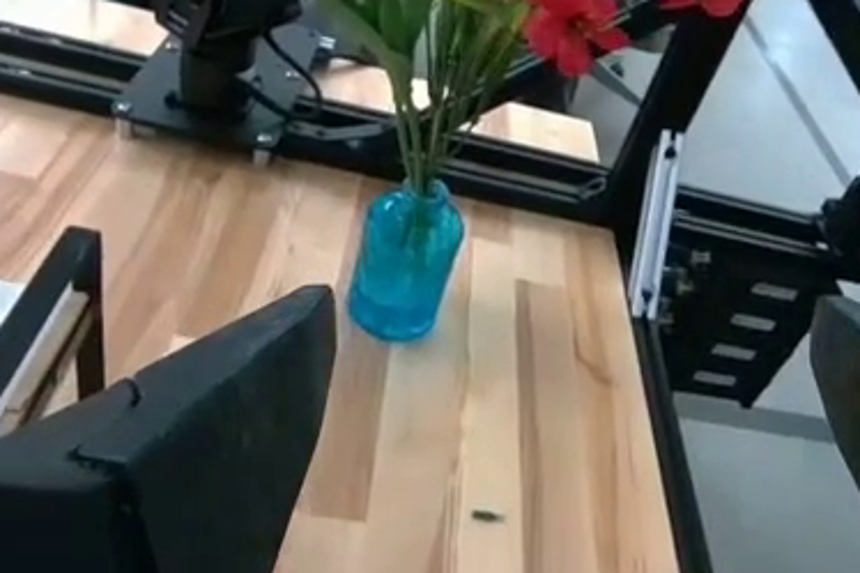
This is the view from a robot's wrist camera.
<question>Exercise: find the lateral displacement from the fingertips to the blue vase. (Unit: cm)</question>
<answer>My estimate is 8.2cm to the left.</answer>
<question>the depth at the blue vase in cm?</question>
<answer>I'd say 47.2cm.</answer>
